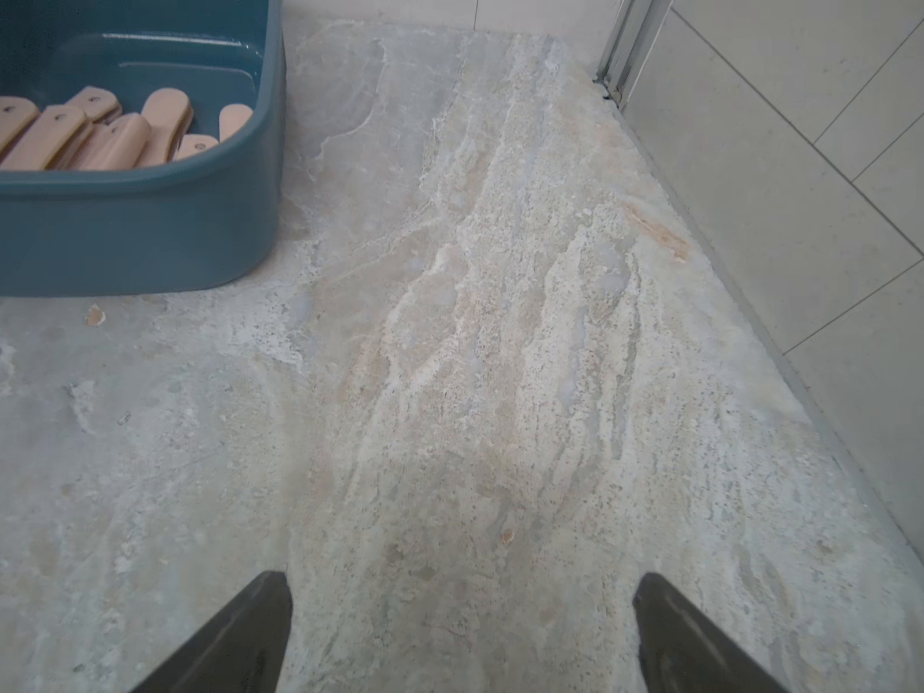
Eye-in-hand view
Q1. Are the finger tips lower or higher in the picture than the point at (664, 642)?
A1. Higher

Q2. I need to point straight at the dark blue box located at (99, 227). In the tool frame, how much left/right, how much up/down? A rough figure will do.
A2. 5 in to the left; 3 in up

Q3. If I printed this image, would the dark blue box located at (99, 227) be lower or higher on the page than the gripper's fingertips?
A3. Higher

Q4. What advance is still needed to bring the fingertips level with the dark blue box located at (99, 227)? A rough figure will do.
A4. Roughly 3 in

